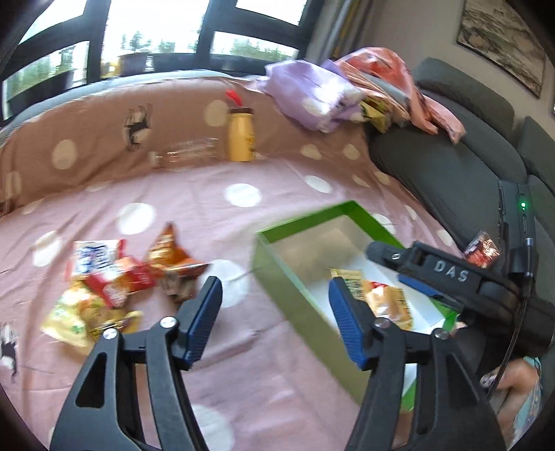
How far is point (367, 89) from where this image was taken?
555 mm

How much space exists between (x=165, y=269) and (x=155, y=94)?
41.8cm

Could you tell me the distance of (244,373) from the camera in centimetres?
19.2

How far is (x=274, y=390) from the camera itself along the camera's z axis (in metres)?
0.184

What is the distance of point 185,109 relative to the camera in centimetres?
41.4

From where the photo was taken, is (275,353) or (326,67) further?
(326,67)

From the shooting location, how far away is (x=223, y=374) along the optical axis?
18.6cm

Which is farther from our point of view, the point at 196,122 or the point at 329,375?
the point at 196,122

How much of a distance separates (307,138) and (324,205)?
284 mm

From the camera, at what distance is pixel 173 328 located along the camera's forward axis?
2.82 inches

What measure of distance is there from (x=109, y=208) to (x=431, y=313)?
591mm

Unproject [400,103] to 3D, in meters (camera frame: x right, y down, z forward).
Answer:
(0.434, -0.440, 0.570)

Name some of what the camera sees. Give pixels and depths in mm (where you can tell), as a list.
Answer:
- dark sofa cushion (441, 167): 589 mm
- green box (303, 220): 296 mm
- red packet (480, 248)

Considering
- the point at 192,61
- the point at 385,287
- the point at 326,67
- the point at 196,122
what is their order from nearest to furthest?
the point at 385,287 < the point at 196,122 < the point at 326,67 < the point at 192,61

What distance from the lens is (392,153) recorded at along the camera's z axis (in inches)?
27.97

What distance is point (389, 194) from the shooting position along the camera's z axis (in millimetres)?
593

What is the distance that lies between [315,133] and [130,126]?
528mm

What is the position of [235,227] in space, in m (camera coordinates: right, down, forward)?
(-0.069, 0.001, 0.343)
